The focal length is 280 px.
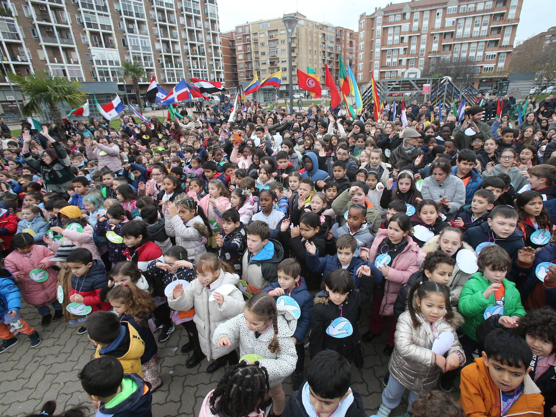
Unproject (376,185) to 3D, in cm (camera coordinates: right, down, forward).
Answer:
(165, -38, 461)

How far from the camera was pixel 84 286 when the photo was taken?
3382mm

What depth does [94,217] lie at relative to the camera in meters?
4.76

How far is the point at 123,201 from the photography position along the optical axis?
16.4 feet

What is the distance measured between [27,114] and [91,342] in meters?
14.7

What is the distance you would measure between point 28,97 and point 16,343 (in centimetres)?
1581

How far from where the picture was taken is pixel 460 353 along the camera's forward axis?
221 centimetres

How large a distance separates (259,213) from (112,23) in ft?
197

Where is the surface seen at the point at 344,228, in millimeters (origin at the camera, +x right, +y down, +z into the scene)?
(897, 273, 3718)

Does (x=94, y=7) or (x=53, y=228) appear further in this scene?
(x=94, y=7)

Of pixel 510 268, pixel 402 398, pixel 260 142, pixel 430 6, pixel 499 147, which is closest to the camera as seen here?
pixel 510 268

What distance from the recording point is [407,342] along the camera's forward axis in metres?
2.23

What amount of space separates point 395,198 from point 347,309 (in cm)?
240

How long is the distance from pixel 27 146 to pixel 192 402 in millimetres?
10196

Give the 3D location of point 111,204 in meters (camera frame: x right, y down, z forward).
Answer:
(-2.58, -0.06, 4.46)

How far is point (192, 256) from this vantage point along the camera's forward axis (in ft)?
13.2

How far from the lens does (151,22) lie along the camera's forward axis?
5369 cm

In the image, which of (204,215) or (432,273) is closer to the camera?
(432,273)

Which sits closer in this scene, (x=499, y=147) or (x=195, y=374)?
(x=195, y=374)

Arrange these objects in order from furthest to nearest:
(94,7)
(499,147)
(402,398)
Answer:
1. (94,7)
2. (499,147)
3. (402,398)

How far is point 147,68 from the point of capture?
52913 mm

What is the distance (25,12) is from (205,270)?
55932mm

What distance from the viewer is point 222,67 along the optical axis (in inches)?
2715
